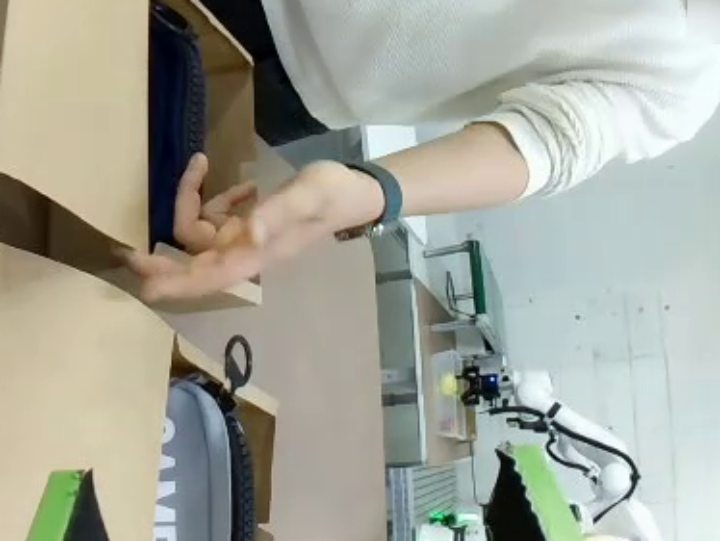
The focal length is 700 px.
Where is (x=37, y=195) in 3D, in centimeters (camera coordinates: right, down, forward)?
(-22.6, -5.5, 45.4)

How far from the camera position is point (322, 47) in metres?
0.82

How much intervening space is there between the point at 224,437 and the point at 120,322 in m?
0.14

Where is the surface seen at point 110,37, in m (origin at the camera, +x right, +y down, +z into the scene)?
(-0.143, -0.139, 0.377)

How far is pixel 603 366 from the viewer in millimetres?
3422

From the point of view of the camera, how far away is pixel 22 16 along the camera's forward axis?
0.26 meters

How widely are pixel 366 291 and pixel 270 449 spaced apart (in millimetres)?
644

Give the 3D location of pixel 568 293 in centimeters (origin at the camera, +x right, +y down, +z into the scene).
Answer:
(110.9, 11.5, 359.6)

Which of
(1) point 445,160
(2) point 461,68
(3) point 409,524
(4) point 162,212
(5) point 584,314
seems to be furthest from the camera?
(5) point 584,314

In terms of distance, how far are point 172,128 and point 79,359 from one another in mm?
198

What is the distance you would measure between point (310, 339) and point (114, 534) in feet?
1.95

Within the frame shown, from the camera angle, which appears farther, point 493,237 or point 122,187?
point 493,237

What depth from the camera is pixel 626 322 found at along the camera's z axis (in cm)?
345.0

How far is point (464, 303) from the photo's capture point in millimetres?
2641

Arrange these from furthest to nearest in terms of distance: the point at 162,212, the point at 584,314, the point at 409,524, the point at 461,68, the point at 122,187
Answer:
1. the point at 584,314
2. the point at 409,524
3. the point at 461,68
4. the point at 162,212
5. the point at 122,187

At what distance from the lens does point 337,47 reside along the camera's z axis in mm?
805

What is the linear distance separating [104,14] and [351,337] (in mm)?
800

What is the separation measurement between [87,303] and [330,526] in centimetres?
65.8

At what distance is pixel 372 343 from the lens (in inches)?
48.57

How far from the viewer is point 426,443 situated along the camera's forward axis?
6.742 ft

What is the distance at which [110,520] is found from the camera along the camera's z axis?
0.35 metres

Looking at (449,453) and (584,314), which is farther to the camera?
(584,314)

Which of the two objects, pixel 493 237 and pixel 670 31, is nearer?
pixel 670 31
